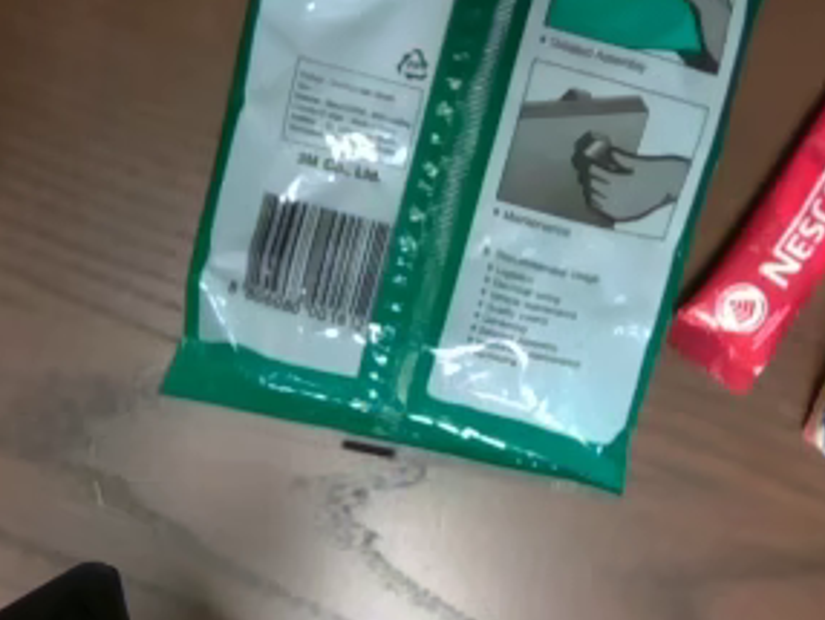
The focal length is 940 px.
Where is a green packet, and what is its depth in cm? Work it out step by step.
Location: (477, 125)
Opposite edges: (245, 26), (719, 128)
Apparent span = √((719 - 245)² + (128 - 26)²) = 485 px
Actual span ≈ 13.1 cm
Distance = focal length × actual span / apparent span = 940 × 13.1 / 485 = 25.4 cm
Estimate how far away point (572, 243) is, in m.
0.258
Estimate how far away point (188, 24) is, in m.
0.257
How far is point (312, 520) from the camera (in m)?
0.292
